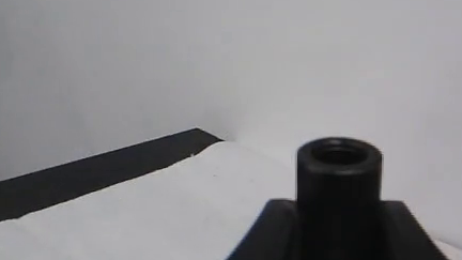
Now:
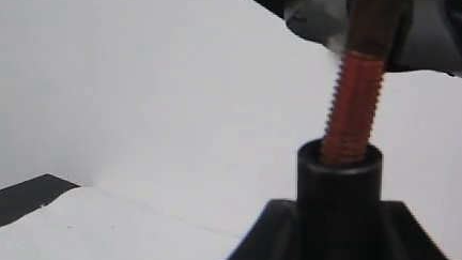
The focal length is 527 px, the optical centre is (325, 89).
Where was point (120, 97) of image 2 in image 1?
[261, 59]
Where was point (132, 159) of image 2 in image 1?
[270, 119]
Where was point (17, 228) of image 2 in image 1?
[170, 172]
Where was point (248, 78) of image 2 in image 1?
[384, 42]
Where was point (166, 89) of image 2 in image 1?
[303, 51]
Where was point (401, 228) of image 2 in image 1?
on the gripper
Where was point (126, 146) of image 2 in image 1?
[265, 105]
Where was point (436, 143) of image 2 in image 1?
out of view
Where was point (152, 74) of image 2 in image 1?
[291, 36]
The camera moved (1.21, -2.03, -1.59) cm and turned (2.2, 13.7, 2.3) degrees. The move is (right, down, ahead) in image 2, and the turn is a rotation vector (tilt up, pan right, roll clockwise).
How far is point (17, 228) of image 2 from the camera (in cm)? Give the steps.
Same point in image 1: (170, 172)
Lens distortion: too large to triangulate
Depth ≈ 64.3 cm
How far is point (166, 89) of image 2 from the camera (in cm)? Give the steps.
Same point in image 1: (303, 51)
Lens distortion: small
Without the rotation = (303, 51) rotated by (-2.2, -13.7, -2.3) degrees = (172, 74)
Shift in y = 74 − 89 = -15 px
Pixels from centre = 74 − 89 = -15 px
Depth = (focal length × move down − pixels from centre × move ahead) / shift = (527 × (-2.03) − (-15) × (-1.59)) / (-15) = (-1069.81 − 23.85) / (-15) = -1093.66 / (-15) = 72.9 cm
